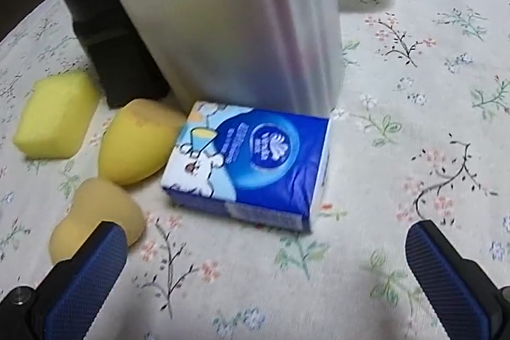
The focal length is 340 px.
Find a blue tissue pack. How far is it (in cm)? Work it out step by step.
Location: (253, 161)
Edge pixels: (174, 145), (324, 177)
Size in pixels = √((324 - 174)² + (177 - 145)²) = 153 px
Real size ≈ 7.4 cm
Depth = focal length × real size / size in pixels = 340 × 7.4 / 153 = 16.4 cm
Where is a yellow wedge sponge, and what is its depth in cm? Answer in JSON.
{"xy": [140, 147], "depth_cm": 16.6}
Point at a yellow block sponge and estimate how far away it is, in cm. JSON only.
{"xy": [57, 121], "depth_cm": 19.6}
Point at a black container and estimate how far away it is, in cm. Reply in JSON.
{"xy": [104, 20], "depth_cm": 18.4}
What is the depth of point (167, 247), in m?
0.160
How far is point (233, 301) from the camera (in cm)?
13.9
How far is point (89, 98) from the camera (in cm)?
22.4
